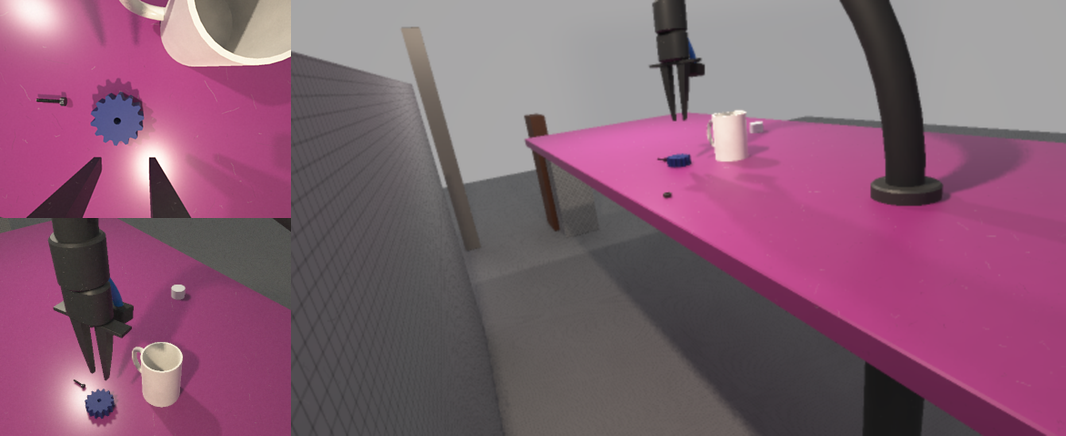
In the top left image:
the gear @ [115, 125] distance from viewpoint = 0.170 meters
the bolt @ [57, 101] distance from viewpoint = 0.175 meters
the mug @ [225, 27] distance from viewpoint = 0.165 meters
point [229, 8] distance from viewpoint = 0.162 meters
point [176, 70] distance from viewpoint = 0.178 meters
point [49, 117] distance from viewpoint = 0.186 meters
